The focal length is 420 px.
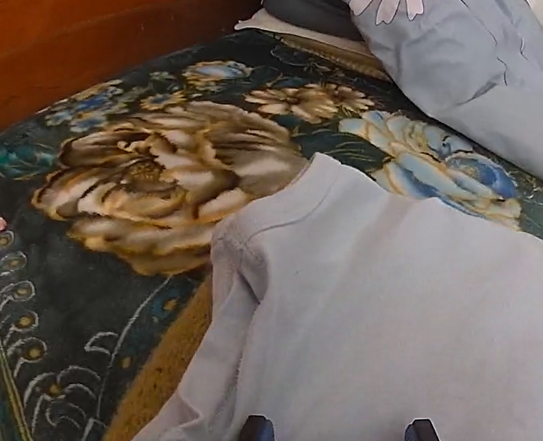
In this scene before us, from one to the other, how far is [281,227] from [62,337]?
0.121 metres

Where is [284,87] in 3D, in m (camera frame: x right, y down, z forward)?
(0.011, -0.151, 0.460)

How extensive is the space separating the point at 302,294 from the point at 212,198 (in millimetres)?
163

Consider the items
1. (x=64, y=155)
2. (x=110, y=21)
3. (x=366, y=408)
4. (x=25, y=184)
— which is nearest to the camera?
(x=366, y=408)

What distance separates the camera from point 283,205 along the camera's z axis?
0.155m

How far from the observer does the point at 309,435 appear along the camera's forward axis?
100 mm

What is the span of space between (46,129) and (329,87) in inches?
12.24

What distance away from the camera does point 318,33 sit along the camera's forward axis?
1.762ft

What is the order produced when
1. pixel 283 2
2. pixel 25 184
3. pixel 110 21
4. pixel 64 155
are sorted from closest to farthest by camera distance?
pixel 25 184 < pixel 64 155 < pixel 110 21 < pixel 283 2

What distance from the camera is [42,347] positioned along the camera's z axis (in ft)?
0.570

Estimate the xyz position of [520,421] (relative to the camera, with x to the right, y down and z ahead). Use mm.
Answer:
(77, 60, 103)

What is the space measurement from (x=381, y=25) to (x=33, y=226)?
386mm

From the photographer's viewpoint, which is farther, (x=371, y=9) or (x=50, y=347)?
(x=371, y=9)

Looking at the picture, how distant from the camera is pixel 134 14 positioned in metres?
0.430

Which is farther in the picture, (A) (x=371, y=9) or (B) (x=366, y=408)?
(A) (x=371, y=9)

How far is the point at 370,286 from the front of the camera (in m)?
0.140

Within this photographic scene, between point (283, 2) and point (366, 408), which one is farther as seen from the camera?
point (283, 2)

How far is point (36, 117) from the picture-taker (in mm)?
343

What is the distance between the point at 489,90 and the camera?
1.435 ft

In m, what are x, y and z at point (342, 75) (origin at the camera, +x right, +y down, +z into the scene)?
(0.086, -0.195, 0.531)

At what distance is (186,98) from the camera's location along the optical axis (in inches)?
15.89

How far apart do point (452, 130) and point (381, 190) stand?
0.345 meters

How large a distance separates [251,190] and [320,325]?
18.3 cm
